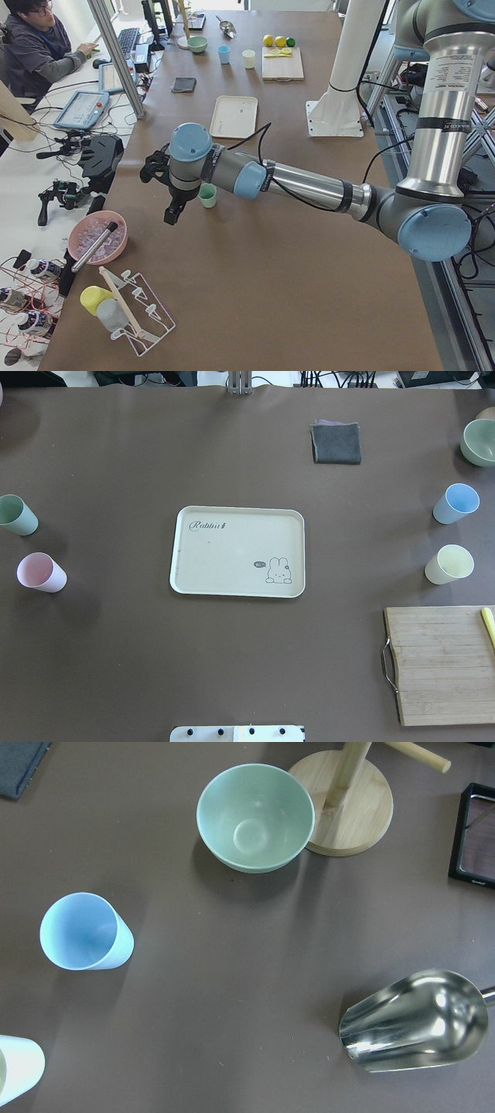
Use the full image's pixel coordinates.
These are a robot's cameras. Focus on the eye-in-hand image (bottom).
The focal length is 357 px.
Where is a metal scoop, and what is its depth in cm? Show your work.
Position in the image: (415, 1020)
Edge pixels: (412, 974), (423, 1067)
Span in pixels = sqrt((423 - 412)^2 + (1067 - 974)^2) = 94 px
True span: about 9.8 cm
Depth = focal length * true span / span in pixels = 357 * 9.8 / 94 = 37.2 cm
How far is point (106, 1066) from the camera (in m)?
0.40
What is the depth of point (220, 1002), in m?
0.41
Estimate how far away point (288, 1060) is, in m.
0.40
